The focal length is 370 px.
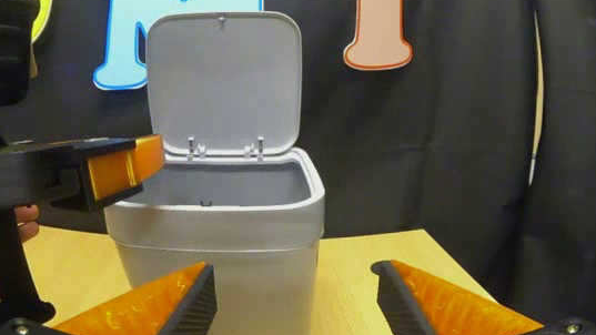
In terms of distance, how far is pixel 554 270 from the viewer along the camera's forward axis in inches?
24.23

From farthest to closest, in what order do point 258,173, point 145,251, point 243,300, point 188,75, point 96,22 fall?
point 96,22 > point 258,173 > point 188,75 > point 243,300 > point 145,251

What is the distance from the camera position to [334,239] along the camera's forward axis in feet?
2.435

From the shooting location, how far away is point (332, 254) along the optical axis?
0.671m

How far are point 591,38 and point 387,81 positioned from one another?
446 millimetres

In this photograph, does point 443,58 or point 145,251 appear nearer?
point 145,251

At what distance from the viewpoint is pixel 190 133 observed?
43.1 cm

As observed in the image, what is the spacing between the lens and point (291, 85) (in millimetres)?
416

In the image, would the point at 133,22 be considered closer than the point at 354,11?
Yes

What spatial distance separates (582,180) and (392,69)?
1.577 feet

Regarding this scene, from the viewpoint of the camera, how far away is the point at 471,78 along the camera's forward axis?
648 millimetres

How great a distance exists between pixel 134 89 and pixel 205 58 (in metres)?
0.275

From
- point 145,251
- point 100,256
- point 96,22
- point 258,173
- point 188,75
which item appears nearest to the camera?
point 145,251

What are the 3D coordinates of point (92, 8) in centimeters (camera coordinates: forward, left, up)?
(52.0, 39.2, 32.4)

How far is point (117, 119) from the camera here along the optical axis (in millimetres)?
600

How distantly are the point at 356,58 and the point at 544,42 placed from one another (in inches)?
16.32

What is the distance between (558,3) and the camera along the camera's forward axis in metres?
0.499

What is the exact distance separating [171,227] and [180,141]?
197 millimetres

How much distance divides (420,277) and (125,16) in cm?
64.2

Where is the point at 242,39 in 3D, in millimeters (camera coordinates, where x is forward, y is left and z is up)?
(381, 65, 166)

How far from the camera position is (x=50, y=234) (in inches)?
25.26

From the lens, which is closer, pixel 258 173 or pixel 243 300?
pixel 243 300

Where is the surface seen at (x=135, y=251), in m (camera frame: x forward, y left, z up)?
(0.278, 0.138, -0.087)
